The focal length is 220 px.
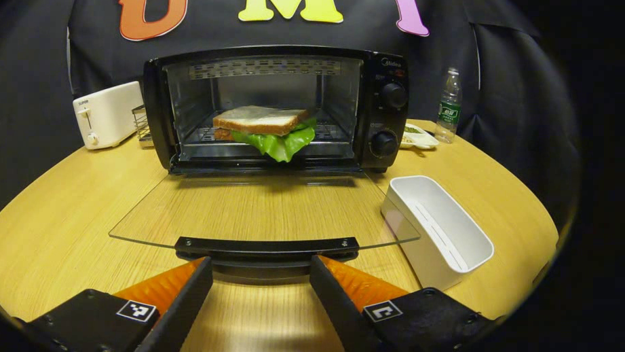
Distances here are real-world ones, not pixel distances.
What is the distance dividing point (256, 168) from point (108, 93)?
388 millimetres

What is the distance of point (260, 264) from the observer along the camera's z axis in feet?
0.465

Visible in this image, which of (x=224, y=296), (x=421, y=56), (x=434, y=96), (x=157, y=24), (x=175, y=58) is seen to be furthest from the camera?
(x=434, y=96)

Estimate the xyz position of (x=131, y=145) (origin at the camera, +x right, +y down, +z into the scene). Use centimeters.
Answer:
(-39.1, -7.6, 34.6)

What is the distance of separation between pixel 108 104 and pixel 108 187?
232mm

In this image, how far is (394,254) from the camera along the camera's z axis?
18.9 cm

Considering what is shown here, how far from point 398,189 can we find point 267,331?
20.6 cm

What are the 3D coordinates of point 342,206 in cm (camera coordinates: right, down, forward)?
(3.6, 4.0, 25.1)

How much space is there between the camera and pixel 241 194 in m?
0.255

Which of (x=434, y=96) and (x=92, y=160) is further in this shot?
(x=434, y=96)

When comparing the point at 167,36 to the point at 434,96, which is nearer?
the point at 167,36

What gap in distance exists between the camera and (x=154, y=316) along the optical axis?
0.173 ft

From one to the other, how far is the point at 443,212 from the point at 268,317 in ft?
0.654

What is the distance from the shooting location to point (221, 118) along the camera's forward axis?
241 millimetres

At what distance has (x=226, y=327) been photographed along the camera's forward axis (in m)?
0.112

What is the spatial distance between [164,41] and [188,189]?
0.550 metres

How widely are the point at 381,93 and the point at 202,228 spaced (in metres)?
0.258

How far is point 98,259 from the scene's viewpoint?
0.120m

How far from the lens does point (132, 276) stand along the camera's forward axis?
12.3cm

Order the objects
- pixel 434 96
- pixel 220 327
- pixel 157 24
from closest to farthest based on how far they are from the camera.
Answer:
pixel 220 327 → pixel 157 24 → pixel 434 96

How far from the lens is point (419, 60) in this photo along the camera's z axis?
584mm

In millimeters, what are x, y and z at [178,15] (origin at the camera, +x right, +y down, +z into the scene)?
(-351, -541, 367)

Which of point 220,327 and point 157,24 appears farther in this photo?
point 157,24
